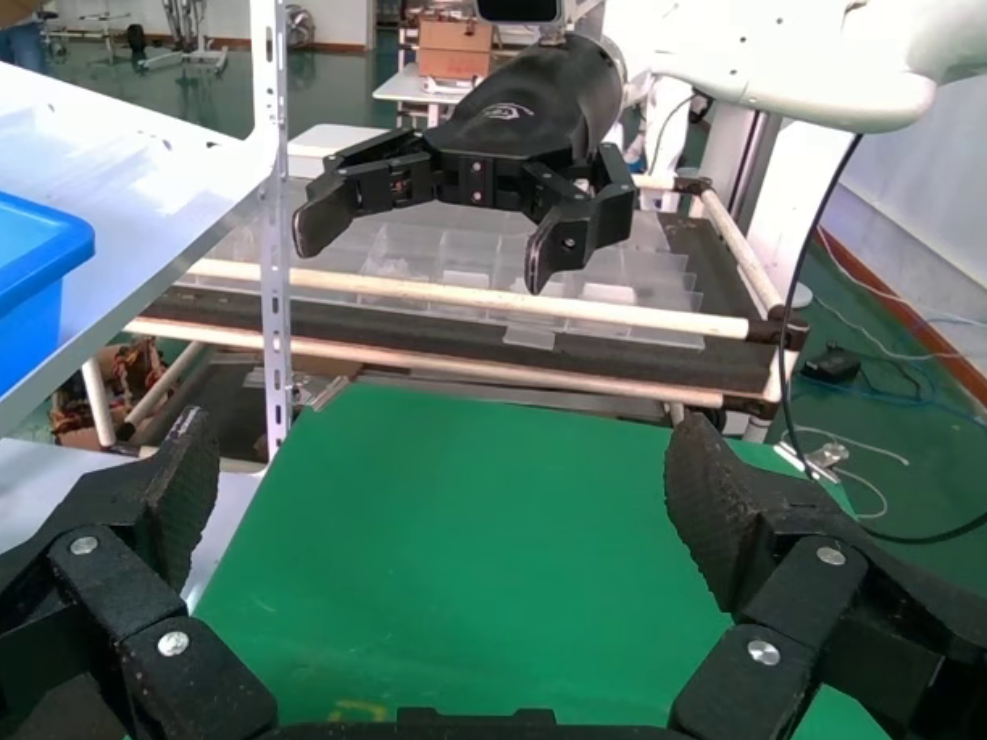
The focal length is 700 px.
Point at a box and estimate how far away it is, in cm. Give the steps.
Location: (455, 41)
Opposite edges: (420, 48), (491, 51)
Apparent size = √((491 - 420)² + (51 - 48)²) = 71 px
Physical size ≈ 32.3 cm
Depth = focal length × physical size / apparent size = 700 × 32.3 / 71 = 318.5 cm
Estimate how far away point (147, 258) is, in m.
0.439
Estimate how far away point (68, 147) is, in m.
0.558
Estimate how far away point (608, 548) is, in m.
0.624
